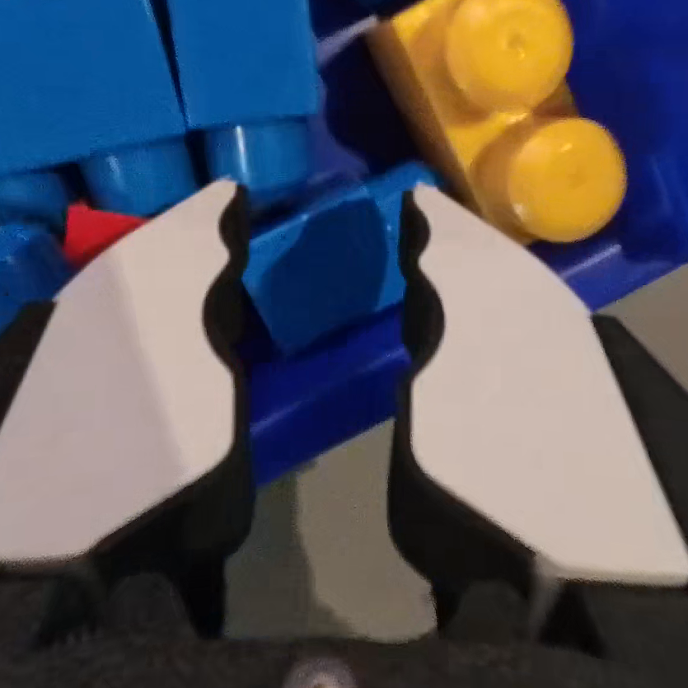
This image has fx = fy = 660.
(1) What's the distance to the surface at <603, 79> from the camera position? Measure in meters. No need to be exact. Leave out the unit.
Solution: 0.14
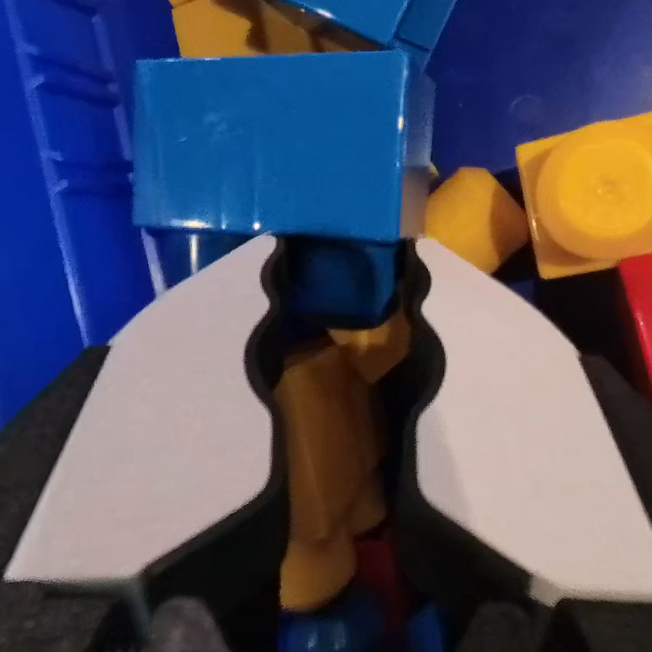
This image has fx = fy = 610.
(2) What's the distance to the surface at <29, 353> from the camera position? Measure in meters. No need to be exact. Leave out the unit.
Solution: 0.12
